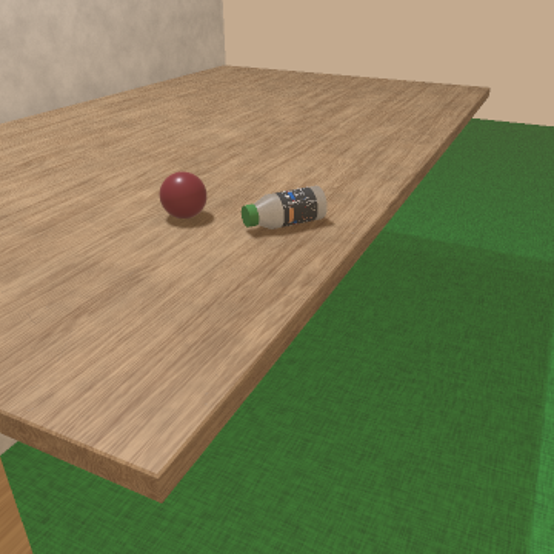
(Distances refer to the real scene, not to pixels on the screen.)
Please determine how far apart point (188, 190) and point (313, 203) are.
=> 17.2 centimeters
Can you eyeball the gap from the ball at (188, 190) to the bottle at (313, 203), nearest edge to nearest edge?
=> 6.1 centimeters
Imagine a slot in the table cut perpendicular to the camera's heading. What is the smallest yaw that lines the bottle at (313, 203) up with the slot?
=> 27 deg
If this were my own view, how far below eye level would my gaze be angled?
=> 29 deg
